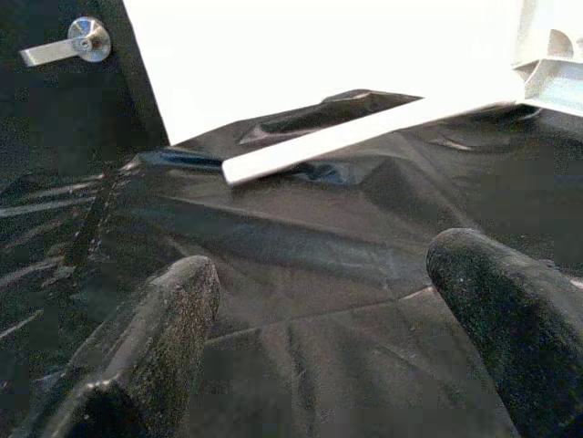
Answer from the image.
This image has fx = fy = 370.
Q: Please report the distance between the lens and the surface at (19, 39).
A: about 546 mm
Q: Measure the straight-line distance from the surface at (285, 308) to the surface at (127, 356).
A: about 192 mm
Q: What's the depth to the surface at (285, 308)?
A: about 248 mm
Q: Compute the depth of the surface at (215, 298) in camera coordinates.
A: about 101 mm
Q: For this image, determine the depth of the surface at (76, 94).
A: about 598 mm
